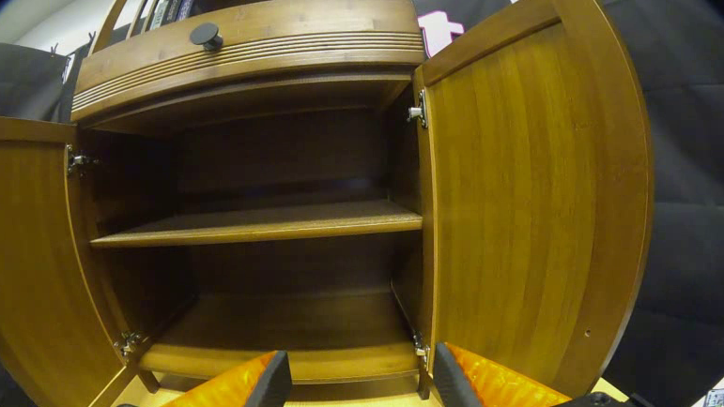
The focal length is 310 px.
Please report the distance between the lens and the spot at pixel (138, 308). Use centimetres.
roughly 45.9 centimetres
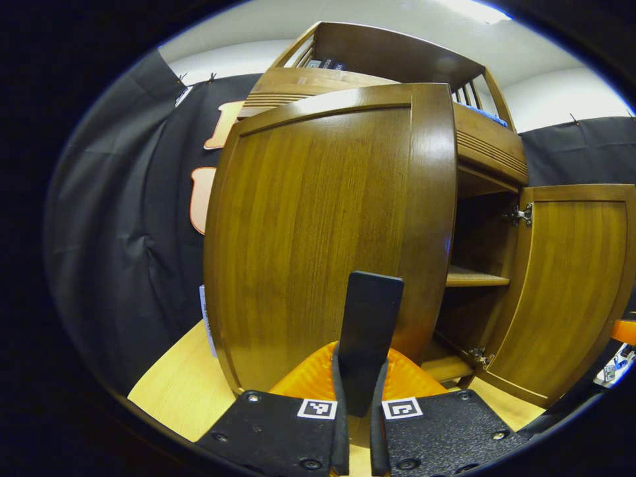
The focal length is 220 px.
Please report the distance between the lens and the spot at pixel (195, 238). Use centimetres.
roughly 79.5 centimetres
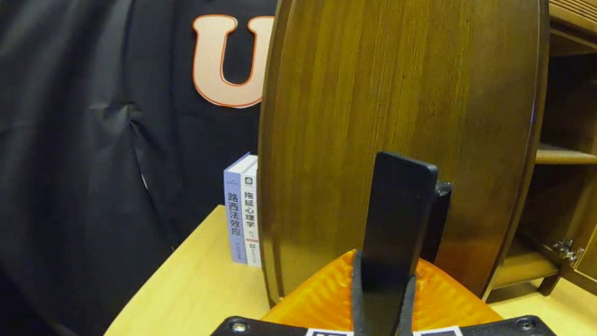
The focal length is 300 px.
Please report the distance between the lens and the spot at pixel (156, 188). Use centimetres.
roughly 97.0 centimetres
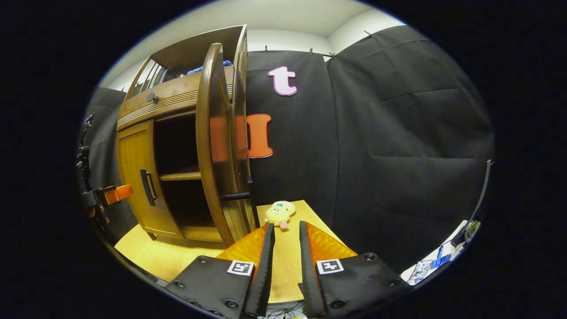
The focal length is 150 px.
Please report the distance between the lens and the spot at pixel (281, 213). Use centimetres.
roughly 72.8 centimetres
